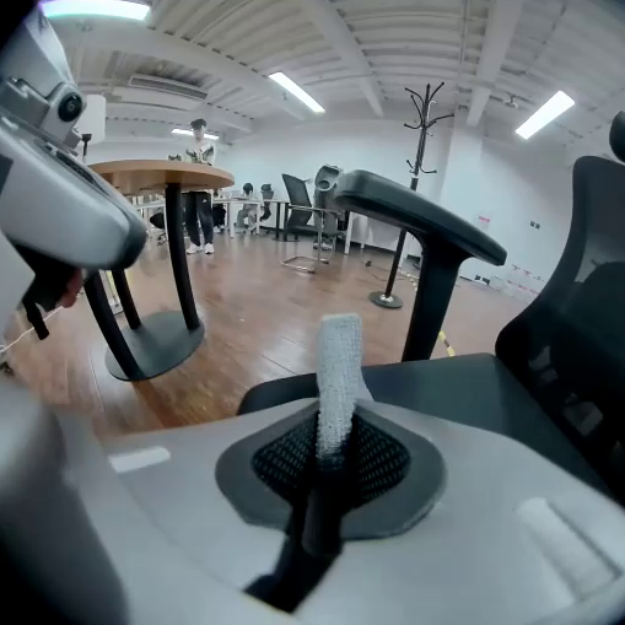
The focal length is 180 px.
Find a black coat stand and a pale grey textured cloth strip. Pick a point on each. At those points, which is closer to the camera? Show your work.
Black coat stand: pixel (382, 298), depth: about 152.4 cm
Pale grey textured cloth strip: pixel (340, 383), depth: about 8.6 cm
Compare the depths: 8.6 < 152.4
Closer to the camera: pale grey textured cloth strip
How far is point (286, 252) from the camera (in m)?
2.593
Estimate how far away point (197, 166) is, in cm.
35.5
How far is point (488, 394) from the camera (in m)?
0.193
